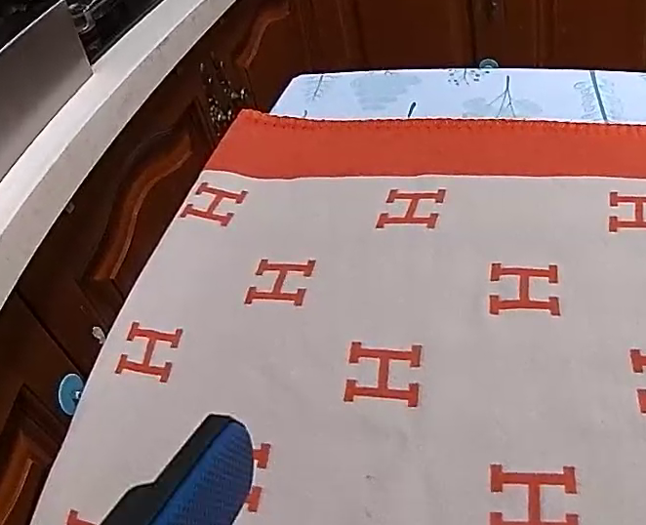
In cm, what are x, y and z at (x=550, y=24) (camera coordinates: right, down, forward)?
(39.6, -43.9, 97.6)

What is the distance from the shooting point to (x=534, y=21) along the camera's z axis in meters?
0.98

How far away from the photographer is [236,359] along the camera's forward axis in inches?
15.68

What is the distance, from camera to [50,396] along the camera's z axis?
0.48m

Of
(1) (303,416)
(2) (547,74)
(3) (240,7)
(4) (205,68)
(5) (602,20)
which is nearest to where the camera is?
(1) (303,416)

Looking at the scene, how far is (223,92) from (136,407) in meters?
0.51

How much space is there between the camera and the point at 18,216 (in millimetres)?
428

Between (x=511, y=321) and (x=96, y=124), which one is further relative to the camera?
(x=96, y=124)

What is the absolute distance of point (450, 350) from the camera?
1.180ft

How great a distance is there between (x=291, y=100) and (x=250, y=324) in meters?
0.31

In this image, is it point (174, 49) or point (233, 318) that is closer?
point (233, 318)

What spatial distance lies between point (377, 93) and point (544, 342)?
357mm

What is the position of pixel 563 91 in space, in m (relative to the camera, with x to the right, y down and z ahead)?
(0.232, -0.173, 0.543)

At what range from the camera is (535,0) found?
3.106ft

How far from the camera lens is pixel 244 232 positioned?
0.49 m

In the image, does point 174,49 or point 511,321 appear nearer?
point 511,321

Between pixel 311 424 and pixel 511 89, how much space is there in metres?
0.40

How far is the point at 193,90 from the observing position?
0.70m

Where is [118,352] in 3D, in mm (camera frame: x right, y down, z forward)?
(-154, 65, 424)

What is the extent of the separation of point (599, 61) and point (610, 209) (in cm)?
74.5

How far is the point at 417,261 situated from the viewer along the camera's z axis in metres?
0.42

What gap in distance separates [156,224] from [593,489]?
1.719 ft

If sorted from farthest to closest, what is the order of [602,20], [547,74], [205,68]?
[602,20]
[205,68]
[547,74]
